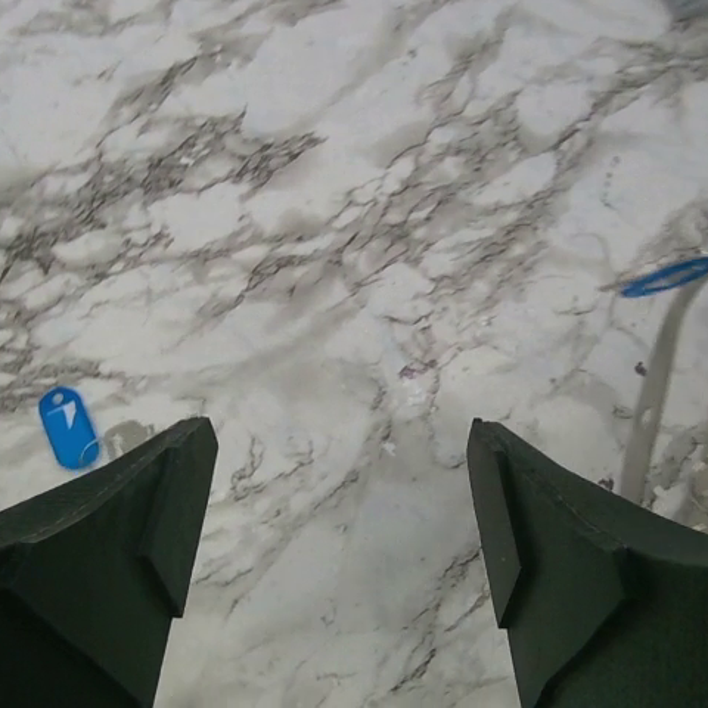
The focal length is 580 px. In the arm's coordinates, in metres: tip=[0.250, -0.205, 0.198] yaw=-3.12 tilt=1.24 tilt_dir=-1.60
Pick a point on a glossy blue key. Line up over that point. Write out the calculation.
Glossy blue key: at (71, 434)
Where the gripper would land: (310, 513)
Error right in the image ~ -0.129 m
Error up in the image ~ 0.039 m
Image right, in the arm's axes = (cos(yaw), sin(yaw)) = (cos(-3.12), sin(-3.12)) = (-1.000, -0.022)
Image up, in the arm's axes = (-sin(yaw), cos(yaw)) = (0.022, -1.000)
Move = error right * image right + error up * image up = -0.129 * (-1.000, -0.022) + 0.039 * (0.022, -1.000) = (0.130, -0.036) m
Goal = tip + move = (0.250, -0.205) + (0.130, -0.036) = (0.380, -0.241) m
Length of the move = sqrt(0.130**2 + (-0.036)**2) = 0.135 m
Lined up before moving (within 0.02 m)? 0.135 >= 0.02, so no
